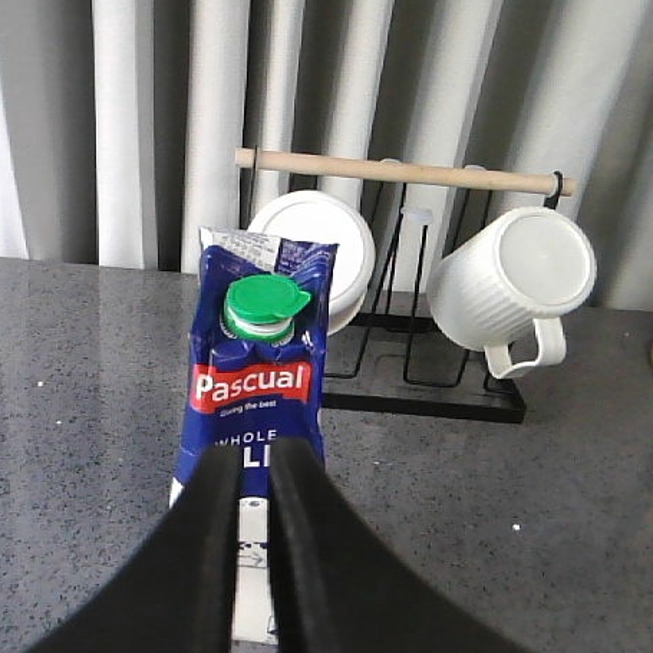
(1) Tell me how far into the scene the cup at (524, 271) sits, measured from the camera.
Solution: Around 45.8 cm.
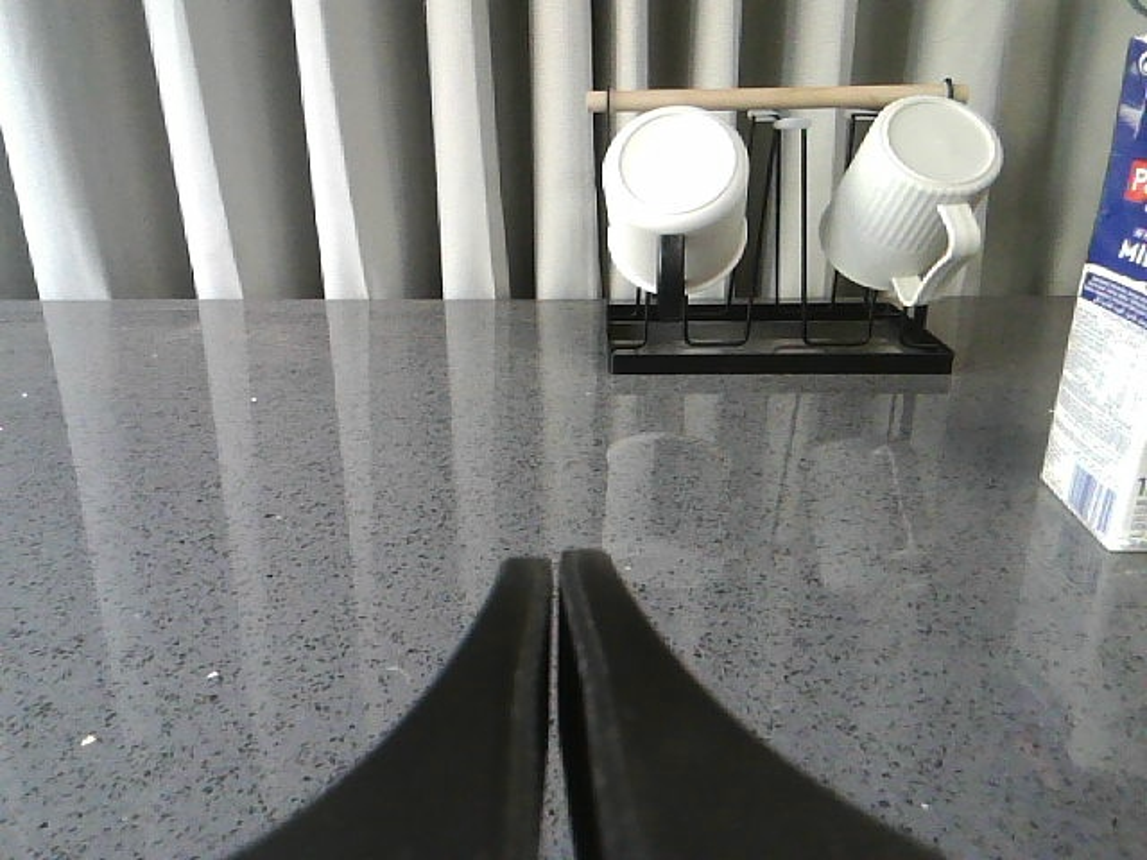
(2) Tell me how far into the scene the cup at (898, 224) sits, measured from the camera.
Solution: Around 52.6 cm.
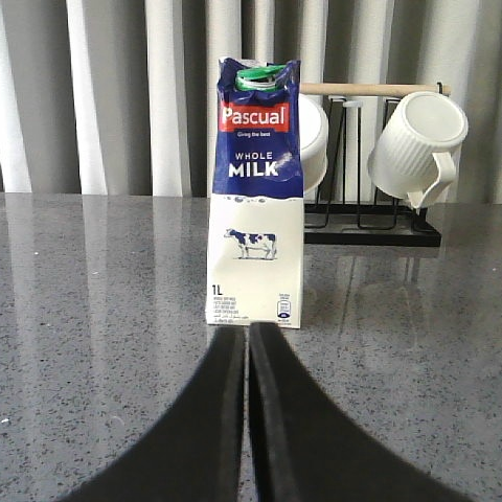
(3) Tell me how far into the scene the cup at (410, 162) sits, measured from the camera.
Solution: Around 54.6 cm.
